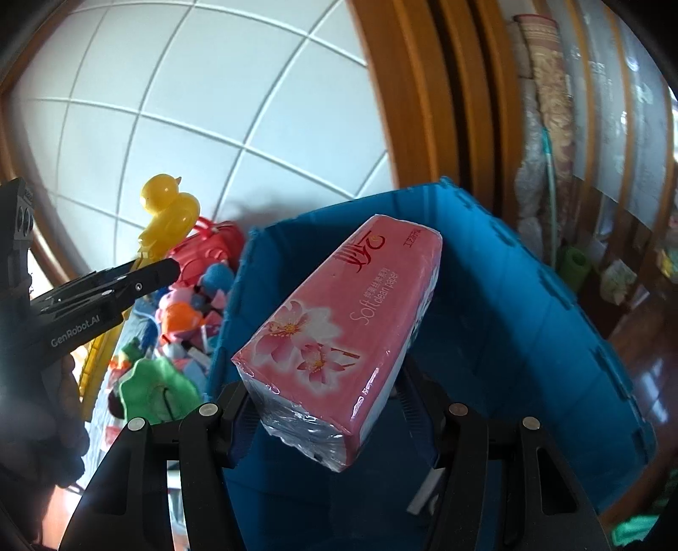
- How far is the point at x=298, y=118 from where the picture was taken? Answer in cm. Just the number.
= 67.9
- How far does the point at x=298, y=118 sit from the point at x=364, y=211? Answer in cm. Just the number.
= 45.0
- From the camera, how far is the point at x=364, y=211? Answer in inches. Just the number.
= 19.6
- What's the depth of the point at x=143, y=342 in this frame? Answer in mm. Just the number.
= 697
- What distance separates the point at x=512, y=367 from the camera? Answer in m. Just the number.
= 0.310
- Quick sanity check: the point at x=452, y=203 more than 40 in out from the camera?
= nope
